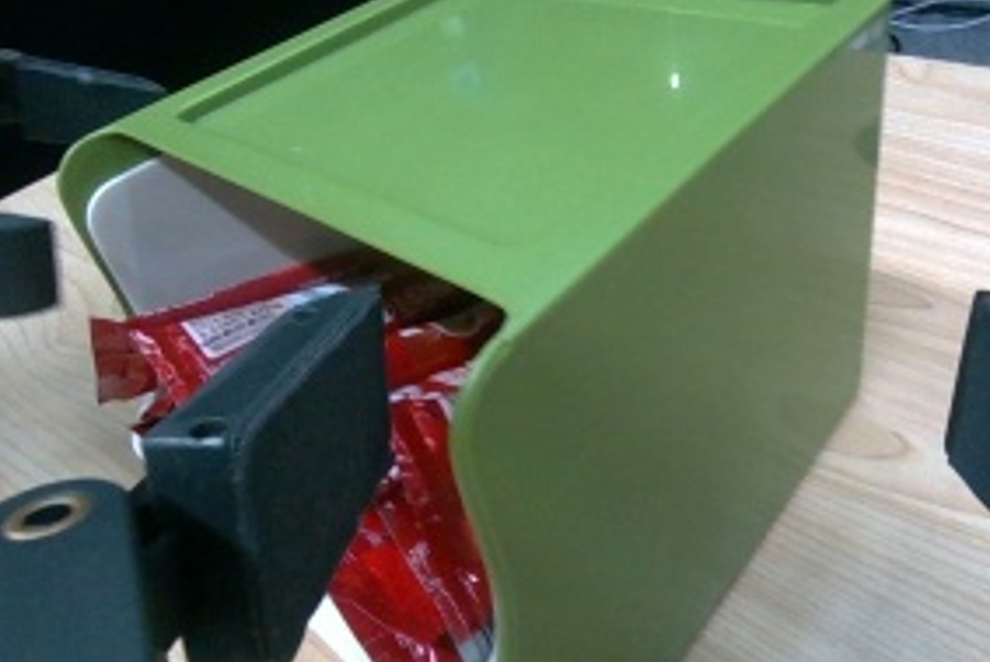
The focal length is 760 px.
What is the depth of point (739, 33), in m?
0.168
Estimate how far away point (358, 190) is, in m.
0.134
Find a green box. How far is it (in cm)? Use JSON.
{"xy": [582, 131], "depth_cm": 14.4}
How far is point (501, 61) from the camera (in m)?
0.179
